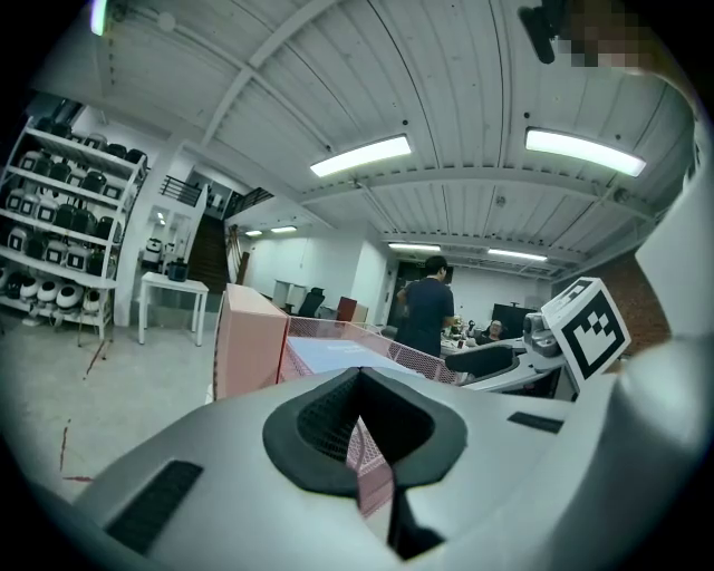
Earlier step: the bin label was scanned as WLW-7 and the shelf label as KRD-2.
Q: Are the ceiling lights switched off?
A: No, they're on.
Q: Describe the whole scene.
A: A fisheye view shows a large indoor workspace with a white ribbed ceiling and bright rectangular lights. A gripper with black fingers fills the foreground, in front of a pink mesh-sided container. Behind it are a person in a dark shirt, desks, and tall white shelves full of dark and white items on the left.
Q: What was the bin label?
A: WLW-7
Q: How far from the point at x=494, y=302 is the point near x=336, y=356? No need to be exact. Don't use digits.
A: Five hundred thirty-two centimetres.
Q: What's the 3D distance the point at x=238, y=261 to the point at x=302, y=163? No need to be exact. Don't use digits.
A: Three hundred sixty-two centimetres.
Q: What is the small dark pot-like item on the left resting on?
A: It is on a small white table.
